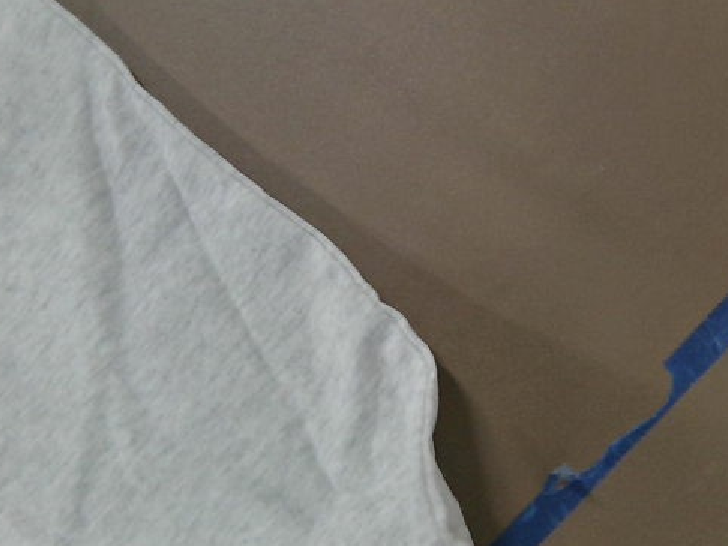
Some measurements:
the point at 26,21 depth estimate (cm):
26.3
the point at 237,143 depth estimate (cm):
23.8
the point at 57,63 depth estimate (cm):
25.8
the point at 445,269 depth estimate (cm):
21.6
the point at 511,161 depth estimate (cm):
21.3
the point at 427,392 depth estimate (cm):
20.9
